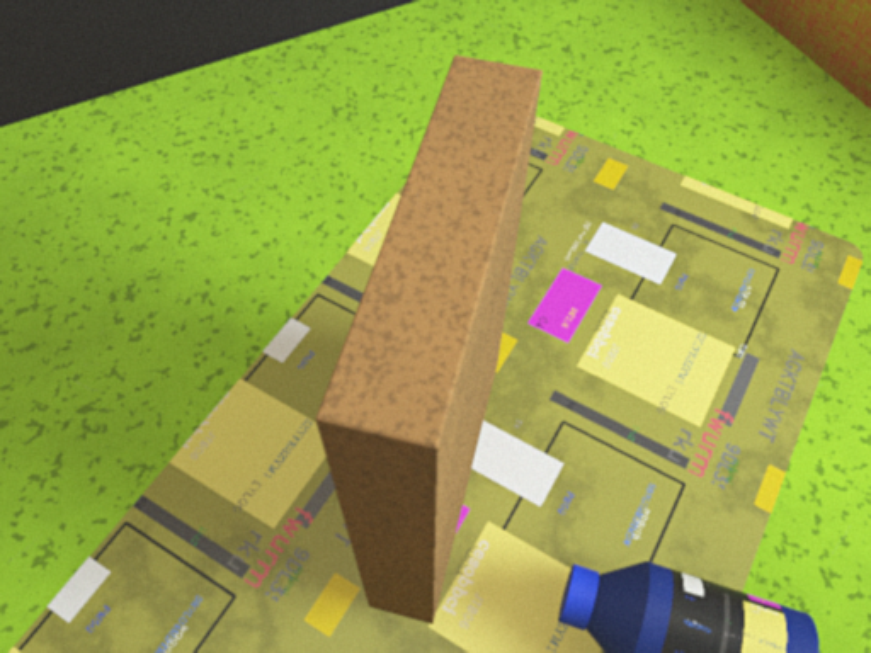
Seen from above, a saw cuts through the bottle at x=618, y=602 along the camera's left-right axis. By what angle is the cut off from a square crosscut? about 72°
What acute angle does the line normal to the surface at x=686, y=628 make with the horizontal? about 79°
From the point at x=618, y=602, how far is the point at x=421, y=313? about 0.21 m
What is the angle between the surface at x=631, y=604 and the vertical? about 56°
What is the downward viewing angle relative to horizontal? about 57°
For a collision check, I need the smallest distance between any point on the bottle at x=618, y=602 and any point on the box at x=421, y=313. about 0.06 m
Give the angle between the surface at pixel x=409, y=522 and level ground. about 90°
